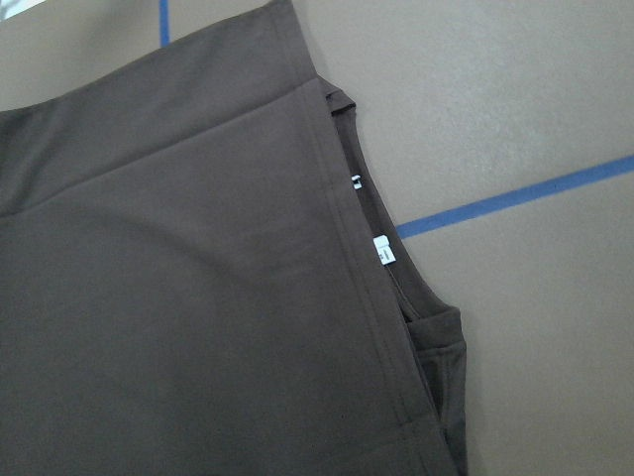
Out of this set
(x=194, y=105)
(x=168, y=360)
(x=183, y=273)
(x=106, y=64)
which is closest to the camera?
(x=168, y=360)

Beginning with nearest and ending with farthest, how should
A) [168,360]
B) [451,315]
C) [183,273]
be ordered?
[451,315] → [168,360] → [183,273]

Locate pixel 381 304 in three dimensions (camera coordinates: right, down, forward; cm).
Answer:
(3.9, 4.2, 27.9)

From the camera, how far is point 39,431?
31.7 centimetres

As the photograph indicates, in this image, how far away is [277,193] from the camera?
1.090ft

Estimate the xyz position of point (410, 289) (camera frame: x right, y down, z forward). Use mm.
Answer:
(56, 32, 279)

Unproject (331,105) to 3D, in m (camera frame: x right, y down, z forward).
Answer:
(0.010, -0.099, 0.347)

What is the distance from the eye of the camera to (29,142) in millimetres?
433

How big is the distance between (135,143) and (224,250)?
0.142 meters

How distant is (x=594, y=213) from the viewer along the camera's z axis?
0.871 feet

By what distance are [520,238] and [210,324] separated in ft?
0.672

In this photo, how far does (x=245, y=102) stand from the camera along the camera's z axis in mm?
374

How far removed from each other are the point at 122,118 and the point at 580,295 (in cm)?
38.1

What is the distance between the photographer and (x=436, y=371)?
0.258m

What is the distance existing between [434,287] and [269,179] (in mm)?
142

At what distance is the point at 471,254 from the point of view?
0.278 meters

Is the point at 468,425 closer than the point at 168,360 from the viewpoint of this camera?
Yes

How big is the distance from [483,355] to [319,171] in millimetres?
163

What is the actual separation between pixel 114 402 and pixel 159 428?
0.041 meters

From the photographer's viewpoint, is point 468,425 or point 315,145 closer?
point 468,425

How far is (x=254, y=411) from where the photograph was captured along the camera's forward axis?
11.01 inches

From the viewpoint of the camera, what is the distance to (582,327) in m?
0.247
